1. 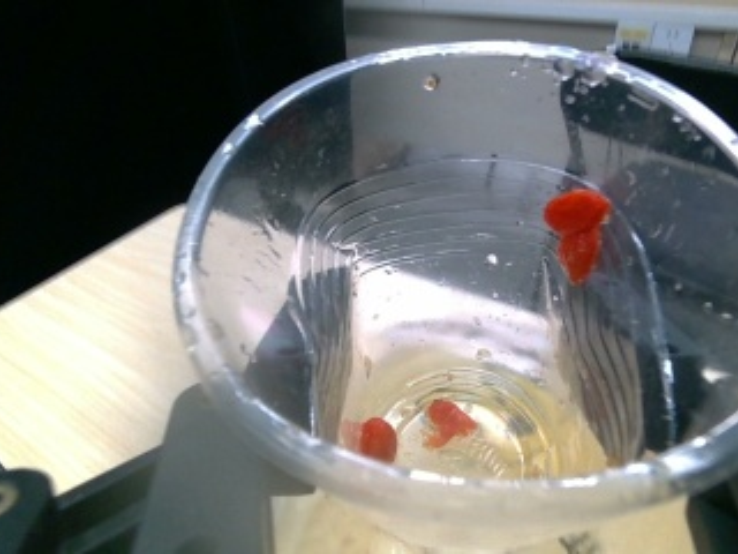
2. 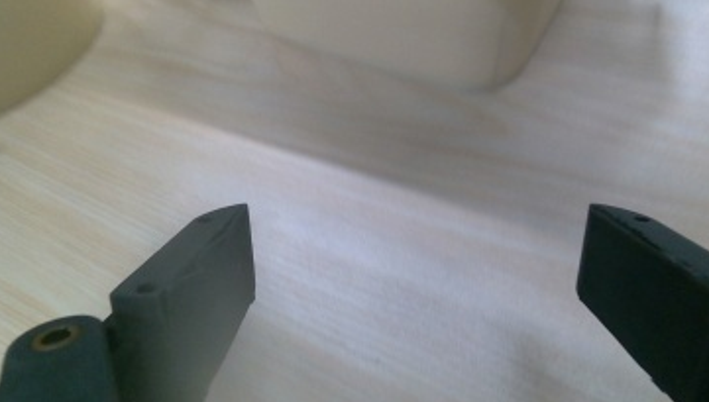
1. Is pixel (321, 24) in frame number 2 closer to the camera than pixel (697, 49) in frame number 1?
Yep
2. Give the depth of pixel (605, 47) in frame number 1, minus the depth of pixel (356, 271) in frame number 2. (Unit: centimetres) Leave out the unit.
106.8
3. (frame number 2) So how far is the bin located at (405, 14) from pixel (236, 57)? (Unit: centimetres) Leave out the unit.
9.4
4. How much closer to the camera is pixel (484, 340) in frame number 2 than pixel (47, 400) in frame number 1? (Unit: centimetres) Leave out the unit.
30.9
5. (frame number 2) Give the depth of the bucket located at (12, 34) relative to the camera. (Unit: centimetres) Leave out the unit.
20.6
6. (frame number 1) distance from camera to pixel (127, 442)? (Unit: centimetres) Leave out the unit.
39.4
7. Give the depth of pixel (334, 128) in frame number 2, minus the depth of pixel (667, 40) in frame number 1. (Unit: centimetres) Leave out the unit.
-93.9
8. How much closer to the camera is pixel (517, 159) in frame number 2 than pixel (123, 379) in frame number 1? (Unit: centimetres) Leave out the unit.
28.3
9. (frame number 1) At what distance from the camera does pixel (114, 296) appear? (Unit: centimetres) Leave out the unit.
54.1
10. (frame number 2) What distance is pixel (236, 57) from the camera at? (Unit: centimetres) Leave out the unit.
21.9
